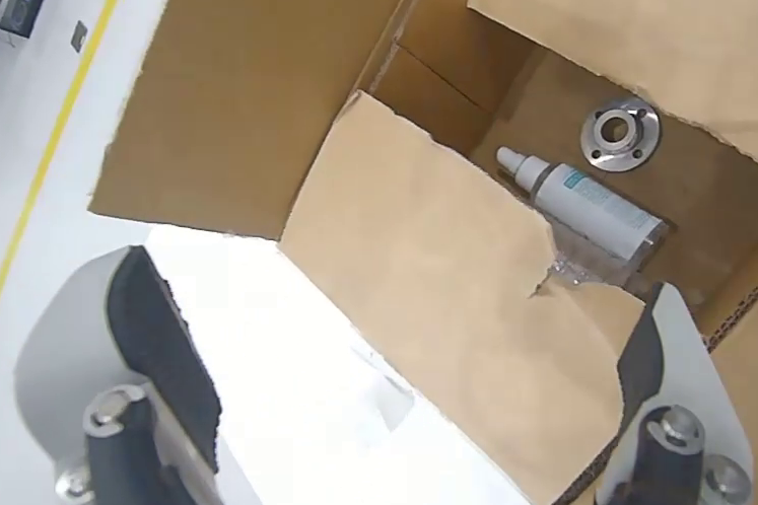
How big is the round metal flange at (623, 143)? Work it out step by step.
Physical span ≈ 5.1 cm
Edge pixels: (610, 104), (632, 170)
Apparent span = √((632 - 610)² + (170 - 104)²) = 70 px
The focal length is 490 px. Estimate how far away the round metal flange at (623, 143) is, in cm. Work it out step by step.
Distance from the camera = focal length · physical span / apparent span = 490 · 5.1 / 70 = 35.7 cm
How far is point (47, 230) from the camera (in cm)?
215.9
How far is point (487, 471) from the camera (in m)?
0.415
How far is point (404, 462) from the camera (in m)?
0.460
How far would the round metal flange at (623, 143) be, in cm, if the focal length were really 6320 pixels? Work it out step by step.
Distance from the camera = focal length · physical span / apparent span = 6320 · 5.1 / 70 = 460.5 cm
